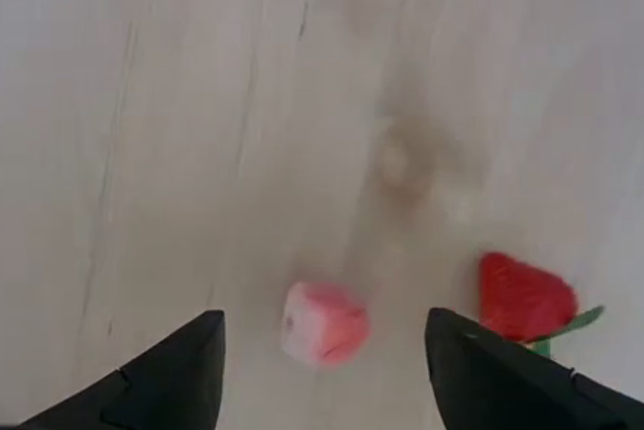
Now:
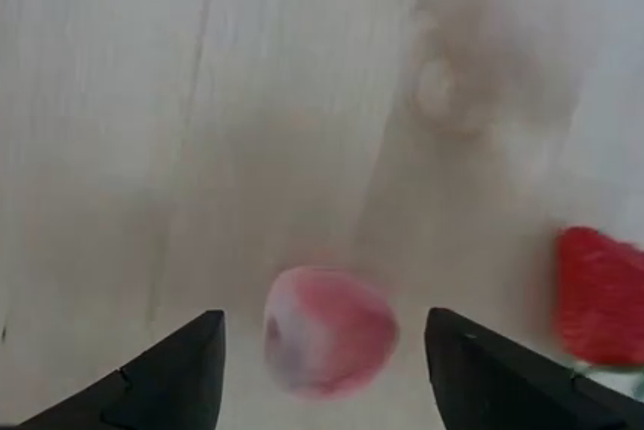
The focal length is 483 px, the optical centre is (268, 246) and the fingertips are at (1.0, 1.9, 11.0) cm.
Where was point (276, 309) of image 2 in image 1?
[291, 309]
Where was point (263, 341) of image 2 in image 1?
[283, 331]
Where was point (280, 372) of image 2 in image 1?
[293, 350]
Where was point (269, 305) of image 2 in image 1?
[287, 307]
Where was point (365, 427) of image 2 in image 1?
[352, 388]
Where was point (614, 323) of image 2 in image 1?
[514, 314]
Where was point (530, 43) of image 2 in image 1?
[456, 133]
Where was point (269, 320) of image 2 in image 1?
[287, 318]
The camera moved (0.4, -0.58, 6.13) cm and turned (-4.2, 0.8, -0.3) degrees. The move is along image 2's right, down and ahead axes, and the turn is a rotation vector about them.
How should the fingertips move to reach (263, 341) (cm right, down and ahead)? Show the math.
Same point in image 1: (283, 331)
Lens distortion: small
With the camera's turn undone = (283, 331) rotated by (4.2, -0.8, 0.3) degrees = (276, 295)
Parallax in y = 295 - 341 = -46 px
Pixels from centre = 295 - 246 = 49 px
Depth = (focal length * move down - pixels from centre * move ahead) / parallax = (483 * (-0.58) - 49 * 6.13) / (-46) = (-280.14 - 300.37) / (-46) = -580.51 / (-46) = 12.6 cm
Right of the camera = (x - centre x) * depth / focal length = (263 - 268) * 12.6 / 483 = -0.1 cm
Down from the camera = (y - centre y) * depth / focal length = (341 - 246) * 12.6 / 483 = 2.5 cm
Offset = (right, down, depth) - fingertips = (-0.1, 2.5, 12.6) - (1.0, 1.9, 11.0) = (-1.1, 0.6, 1.6) cm
Between the fingers? maybe
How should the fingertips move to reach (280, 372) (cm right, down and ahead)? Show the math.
Same point in image 1: (293, 350)
Lens distortion: small
With the camera's turn undone = (293, 350) rotated by (4.2, -0.8, 0.3) degrees = (286, 314)
Parallax in y = 314 - 372 = -58 px
Pixels from centre = 314 - 246 = 68 px
Depth = (focal length * move down - pixels from centre * move ahead) / parallax = (483 * (-0.58) - 68 * 6.13) / (-58) = (-280.14 - 416.84) / (-58) = -696.98 / (-58) = 12.0 cm
Right of the camera = (x - centre x) * depth / focal length = (280 - 268) * 12.0 / 483 = 0.3 cm
Down from the camera = (y - centre y) * depth / focal length = (372 - 246) * 12.0 / 483 = 3.1 cm
Offset = (right, down, depth) - fingertips = (0.3, 3.1, 12.0) - (1.0, 1.9, 11.0) = (-0.7, 1.2, 1.0) cm
Between the fingers? maybe
